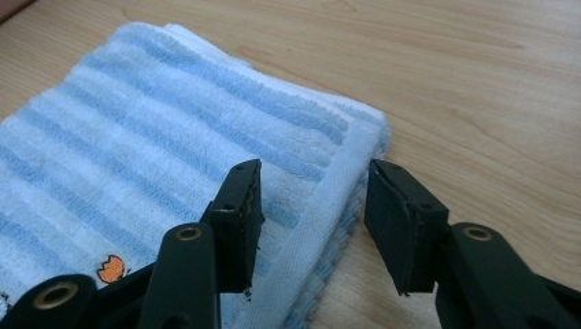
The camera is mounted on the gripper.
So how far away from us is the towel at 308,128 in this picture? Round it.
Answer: approx. 0.12m
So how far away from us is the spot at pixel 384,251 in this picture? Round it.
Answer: approx. 0.09m
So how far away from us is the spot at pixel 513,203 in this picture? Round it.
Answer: approx. 0.12m
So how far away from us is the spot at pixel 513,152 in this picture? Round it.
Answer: approx. 0.13m
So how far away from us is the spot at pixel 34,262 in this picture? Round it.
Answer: approx. 0.10m
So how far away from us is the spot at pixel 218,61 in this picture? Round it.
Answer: approx. 0.14m
